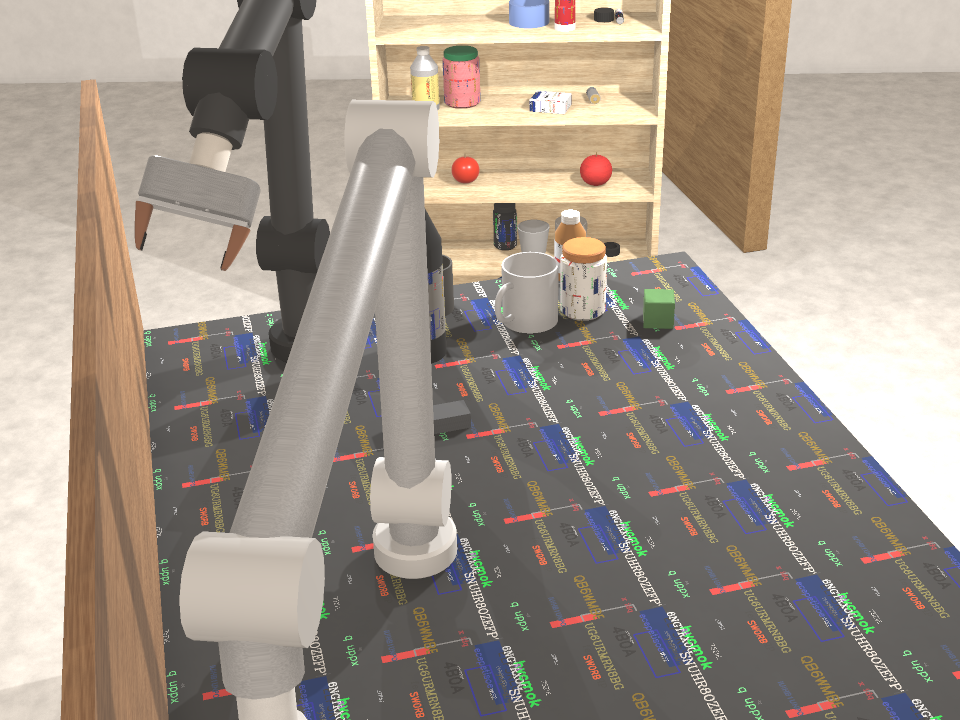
The block near (658, 308) is at a depth of 1.92 m.
Looking through the camera, the mug near (528, 292) is about 1.90 m away.
Pixel (279, 284) is more remote from the camera than pixel (417, 155) by 0.62 m.
The direct distance between the mug near (528, 292) and the block near (658, 308) works out to 0.20 m.
